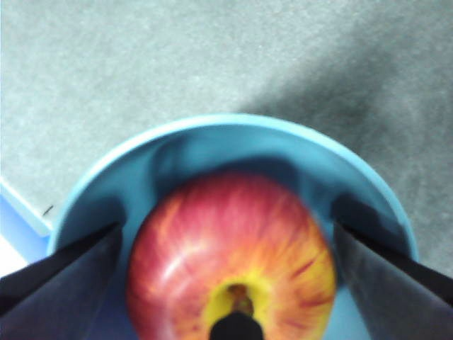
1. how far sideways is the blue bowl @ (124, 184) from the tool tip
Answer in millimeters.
Just about 41 millimeters left.
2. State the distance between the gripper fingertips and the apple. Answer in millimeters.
My estimate: 43 millimeters.
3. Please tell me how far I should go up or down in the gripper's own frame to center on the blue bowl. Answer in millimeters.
Should be 23 millimeters up.
